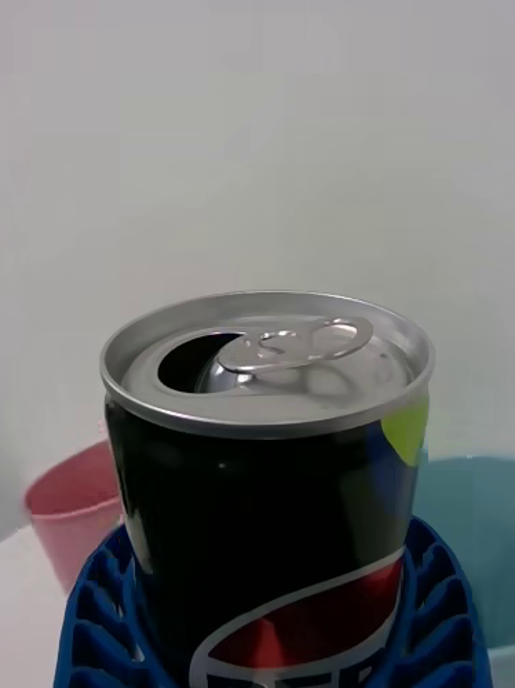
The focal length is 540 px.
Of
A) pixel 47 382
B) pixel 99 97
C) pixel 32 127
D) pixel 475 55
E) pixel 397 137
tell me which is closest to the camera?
pixel 475 55

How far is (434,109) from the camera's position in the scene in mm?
313

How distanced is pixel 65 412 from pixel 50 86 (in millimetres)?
417

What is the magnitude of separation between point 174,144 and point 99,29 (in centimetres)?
12.8

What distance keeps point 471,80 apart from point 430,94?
0.024m

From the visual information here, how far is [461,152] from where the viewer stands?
1.019 feet

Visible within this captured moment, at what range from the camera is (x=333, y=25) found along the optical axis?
0.339 m

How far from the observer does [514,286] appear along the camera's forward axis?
1.039 feet

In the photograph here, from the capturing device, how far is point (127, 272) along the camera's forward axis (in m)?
0.548

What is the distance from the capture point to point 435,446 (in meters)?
0.388

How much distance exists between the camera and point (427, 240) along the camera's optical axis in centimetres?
34.1

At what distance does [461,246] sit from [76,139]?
1.281ft

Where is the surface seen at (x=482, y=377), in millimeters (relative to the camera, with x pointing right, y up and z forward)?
(146, -21, 347)

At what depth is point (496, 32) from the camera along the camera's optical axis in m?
0.284

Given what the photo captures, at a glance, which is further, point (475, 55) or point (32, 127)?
point (32, 127)

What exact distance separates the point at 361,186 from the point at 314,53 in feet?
0.304

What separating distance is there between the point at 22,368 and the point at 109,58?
47.3 cm

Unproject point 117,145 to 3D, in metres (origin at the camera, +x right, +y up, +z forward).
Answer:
(-0.128, 0.182, 0.496)

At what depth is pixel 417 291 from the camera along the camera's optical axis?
0.356m

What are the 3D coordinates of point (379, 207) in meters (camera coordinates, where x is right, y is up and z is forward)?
(0.080, 0.090, 0.355)

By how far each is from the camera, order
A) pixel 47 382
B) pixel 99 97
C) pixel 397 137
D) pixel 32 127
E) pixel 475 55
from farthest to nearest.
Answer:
pixel 47 382 > pixel 32 127 > pixel 99 97 > pixel 397 137 > pixel 475 55

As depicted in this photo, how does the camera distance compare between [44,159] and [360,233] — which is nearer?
[360,233]

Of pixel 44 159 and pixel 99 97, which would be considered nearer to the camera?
pixel 99 97
